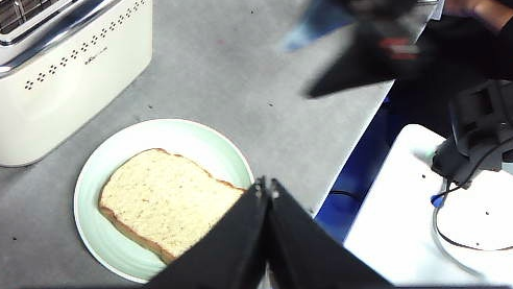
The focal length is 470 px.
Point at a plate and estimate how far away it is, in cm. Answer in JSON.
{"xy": [188, 139], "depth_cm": 59.0}
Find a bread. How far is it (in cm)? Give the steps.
Location: (160, 197)
Opposite edges: (136, 242), (192, 160)
Size in pixels = √((192 − 136)² + (242 − 160)²) = 99 px
Real size ≈ 11.0 cm
Distance = focal length × real size / size in pixels = 470 × 11.0 / 99 = 52.2 cm
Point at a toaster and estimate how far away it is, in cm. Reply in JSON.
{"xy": [23, 69], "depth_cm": 42.5}
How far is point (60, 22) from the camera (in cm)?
44.9
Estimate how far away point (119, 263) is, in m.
0.49
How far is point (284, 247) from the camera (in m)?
0.09
